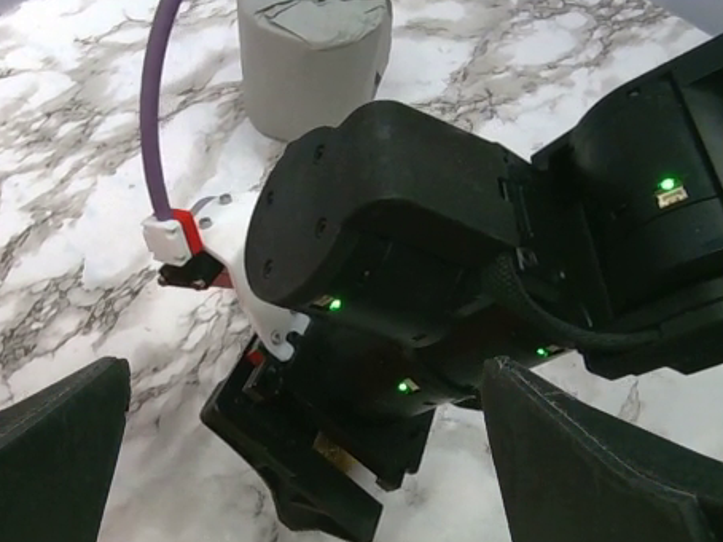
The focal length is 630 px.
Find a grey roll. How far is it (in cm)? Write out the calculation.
Location: (314, 5)
Edges: (240, 44), (390, 38)
Size in the image = √((390 - 240)² + (44 - 38)²) = 150 px
Physical size ≈ 10.9 cm
Distance from the camera = focal length × physical size / size in the image = 630 × 10.9 / 150 = 45.8 cm
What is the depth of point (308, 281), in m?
0.174
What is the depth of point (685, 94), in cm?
17.4
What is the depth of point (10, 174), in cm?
48.8
